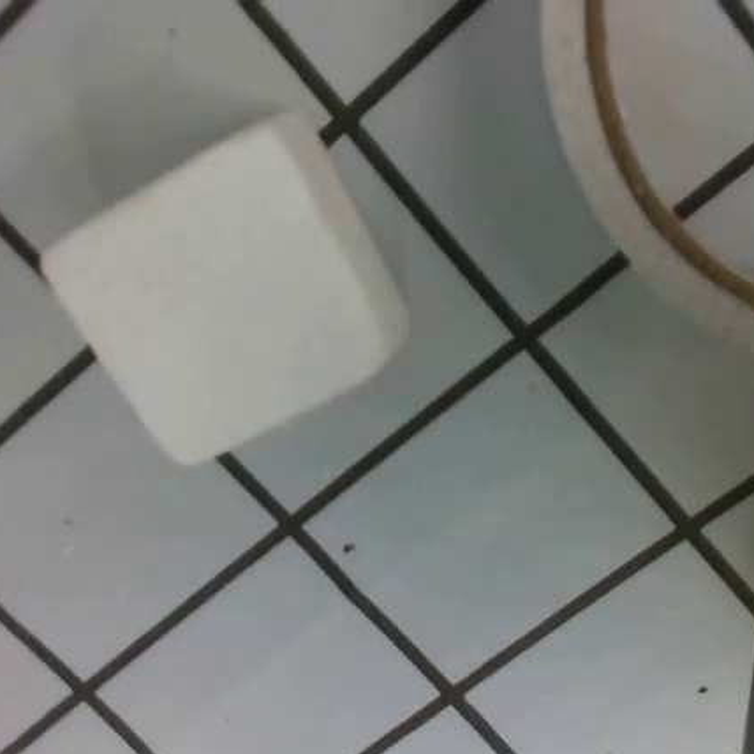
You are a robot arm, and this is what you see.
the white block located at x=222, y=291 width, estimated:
0.037 metres
